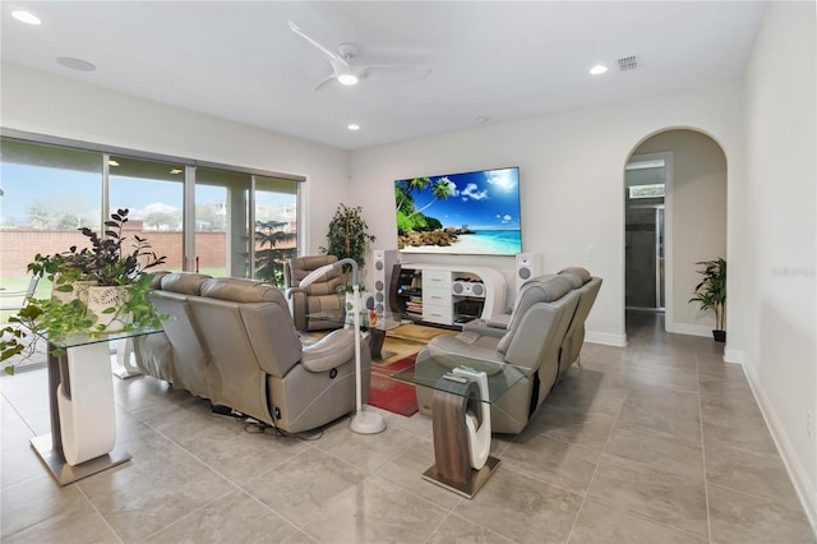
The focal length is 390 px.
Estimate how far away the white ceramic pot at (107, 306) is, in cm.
204.3
